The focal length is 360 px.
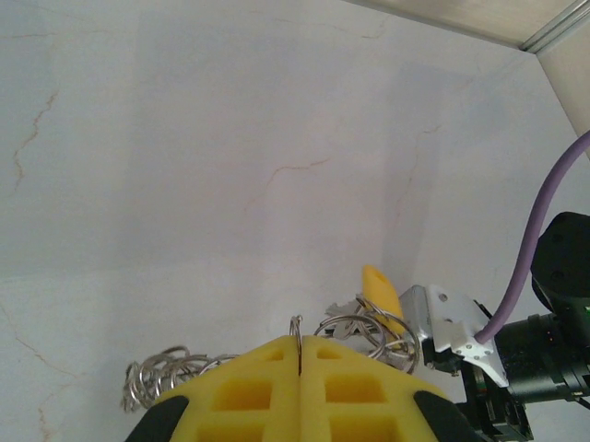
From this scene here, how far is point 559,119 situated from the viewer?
2.392 feet

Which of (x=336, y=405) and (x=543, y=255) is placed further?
(x=543, y=255)

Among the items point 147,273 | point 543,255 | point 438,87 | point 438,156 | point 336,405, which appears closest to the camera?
point 336,405

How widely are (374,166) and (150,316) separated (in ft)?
0.996

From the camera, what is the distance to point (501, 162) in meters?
0.576

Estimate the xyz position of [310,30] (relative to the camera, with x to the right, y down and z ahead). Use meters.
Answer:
(0.020, -0.258, 0.489)

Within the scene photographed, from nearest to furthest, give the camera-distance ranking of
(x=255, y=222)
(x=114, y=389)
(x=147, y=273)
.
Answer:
(x=114, y=389)
(x=147, y=273)
(x=255, y=222)

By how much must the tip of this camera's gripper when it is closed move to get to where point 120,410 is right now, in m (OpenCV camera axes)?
(-0.124, 0.098, 0.157)

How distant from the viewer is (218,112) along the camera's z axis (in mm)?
376

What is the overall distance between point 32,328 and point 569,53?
3.353 feet

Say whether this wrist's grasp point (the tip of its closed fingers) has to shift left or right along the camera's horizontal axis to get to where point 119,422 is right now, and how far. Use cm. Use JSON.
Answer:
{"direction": "left", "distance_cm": 12.3}

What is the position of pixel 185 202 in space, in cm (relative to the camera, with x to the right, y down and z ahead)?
(-9.9, -1.6, 32.6)

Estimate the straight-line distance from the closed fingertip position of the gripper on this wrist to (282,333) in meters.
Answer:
0.236

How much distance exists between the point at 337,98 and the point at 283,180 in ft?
0.511

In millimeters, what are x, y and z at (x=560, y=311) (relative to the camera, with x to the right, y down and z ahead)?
(157, 54, 212)

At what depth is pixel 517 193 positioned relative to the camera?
565 millimetres

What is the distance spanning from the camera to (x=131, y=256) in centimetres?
29.0

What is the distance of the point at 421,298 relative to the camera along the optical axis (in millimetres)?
258

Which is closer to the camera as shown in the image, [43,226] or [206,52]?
[43,226]

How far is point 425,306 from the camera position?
254 mm

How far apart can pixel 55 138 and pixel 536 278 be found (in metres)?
0.367

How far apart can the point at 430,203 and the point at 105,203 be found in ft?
1.223

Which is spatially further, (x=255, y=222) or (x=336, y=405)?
(x=255, y=222)

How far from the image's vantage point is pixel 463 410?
256 millimetres

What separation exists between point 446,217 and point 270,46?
0.312 meters

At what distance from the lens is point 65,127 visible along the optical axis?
11.96 inches

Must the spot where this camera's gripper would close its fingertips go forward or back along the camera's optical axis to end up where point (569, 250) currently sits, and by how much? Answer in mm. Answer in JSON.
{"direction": "forward", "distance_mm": 119}
